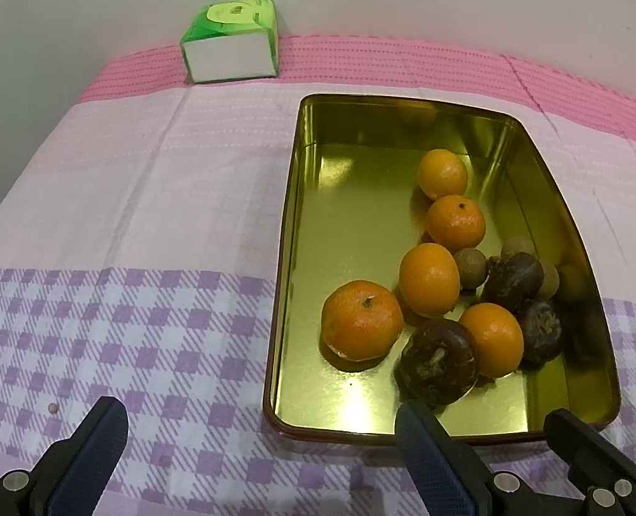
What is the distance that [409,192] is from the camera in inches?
10.81

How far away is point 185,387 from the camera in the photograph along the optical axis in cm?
18.7

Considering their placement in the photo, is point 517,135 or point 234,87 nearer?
point 517,135

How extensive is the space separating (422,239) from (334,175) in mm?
82

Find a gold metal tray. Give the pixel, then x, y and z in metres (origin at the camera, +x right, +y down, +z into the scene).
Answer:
[287,249], at (-0.015, -0.004, 0.188)

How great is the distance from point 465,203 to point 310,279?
0.111 m

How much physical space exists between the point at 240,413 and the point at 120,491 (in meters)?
0.079

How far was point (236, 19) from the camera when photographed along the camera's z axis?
0.353 m

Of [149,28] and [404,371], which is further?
[149,28]

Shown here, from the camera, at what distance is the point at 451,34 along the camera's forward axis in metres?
0.441

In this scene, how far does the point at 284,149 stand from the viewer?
0.304 metres

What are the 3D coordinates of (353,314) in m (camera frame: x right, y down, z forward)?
(0.017, 0.026, 0.181)

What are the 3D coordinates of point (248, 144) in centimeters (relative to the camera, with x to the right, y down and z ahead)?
(-5.5, -9.6, 30.9)

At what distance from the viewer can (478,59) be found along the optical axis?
43.1cm

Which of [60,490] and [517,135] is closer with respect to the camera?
[60,490]

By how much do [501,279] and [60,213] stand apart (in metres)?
0.325

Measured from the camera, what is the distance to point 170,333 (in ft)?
0.670

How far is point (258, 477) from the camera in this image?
0.535ft
